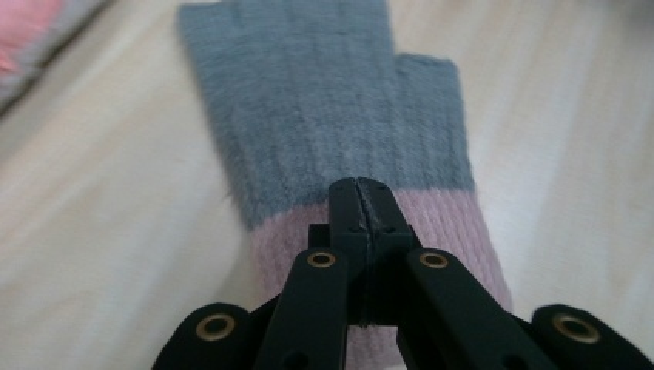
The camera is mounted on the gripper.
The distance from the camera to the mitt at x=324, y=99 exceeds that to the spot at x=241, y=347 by 7.5 centimetres.
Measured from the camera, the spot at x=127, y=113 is 13.0 centimetres away.
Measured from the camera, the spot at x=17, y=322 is 10.5 centimetres away.
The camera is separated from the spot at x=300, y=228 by 10.2 centimetres.
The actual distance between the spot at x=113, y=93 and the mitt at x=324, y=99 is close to 8.4 centimetres.
